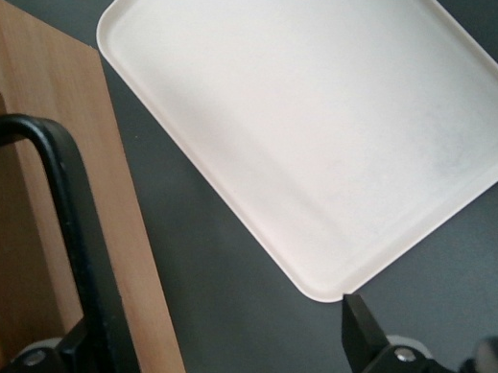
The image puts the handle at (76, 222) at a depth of 114 millimetres.
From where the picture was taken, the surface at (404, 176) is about 349 millimetres away.
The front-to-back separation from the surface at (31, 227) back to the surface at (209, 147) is 232 millimetres.
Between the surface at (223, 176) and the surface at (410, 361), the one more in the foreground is the surface at (410, 361).
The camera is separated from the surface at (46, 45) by 207 millimetres.
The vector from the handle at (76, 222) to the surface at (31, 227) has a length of 52 millimetres.
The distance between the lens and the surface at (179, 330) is 413 millimetres.
